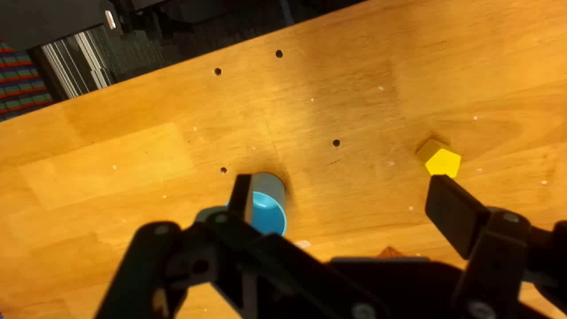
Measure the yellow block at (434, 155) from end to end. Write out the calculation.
Real size ~ 5.1 cm
Edges: (422, 146), (456, 173)
Apparent size = sqrt((456 - 422)**2 + (173 - 146)**2) = 43 px
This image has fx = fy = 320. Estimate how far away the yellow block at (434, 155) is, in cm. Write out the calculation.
Depth = focal length * real size / apparent size = 320 * 5.1 / 43 = 38.0 cm
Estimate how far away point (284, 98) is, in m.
0.422
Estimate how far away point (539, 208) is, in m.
0.434
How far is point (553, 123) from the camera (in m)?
0.394
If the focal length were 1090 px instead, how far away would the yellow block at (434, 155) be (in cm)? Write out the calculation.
Depth = focal length * real size / apparent size = 1090 * 5.1 / 43 = 129.3 cm
